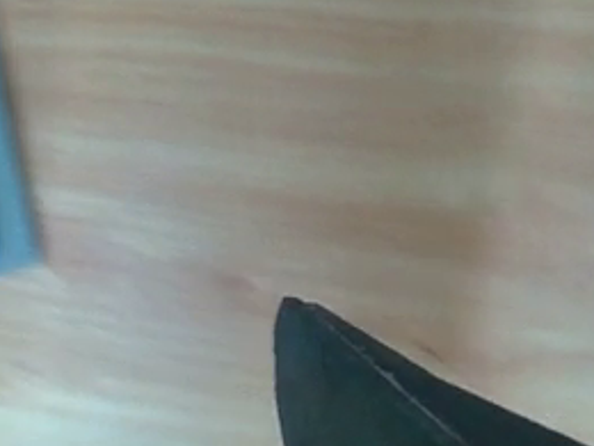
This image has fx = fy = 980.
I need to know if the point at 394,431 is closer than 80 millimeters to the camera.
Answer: no
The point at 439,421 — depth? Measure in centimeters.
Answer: 10.2 centimeters from the camera.
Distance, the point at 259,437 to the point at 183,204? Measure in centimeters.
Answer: That's roughly 6.8 centimeters.
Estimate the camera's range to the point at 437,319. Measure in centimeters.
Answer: It's 27.1 centimeters away.
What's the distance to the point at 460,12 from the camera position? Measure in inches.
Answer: 10.4 inches.
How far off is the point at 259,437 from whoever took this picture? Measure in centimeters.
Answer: Maybe 28.0 centimeters.
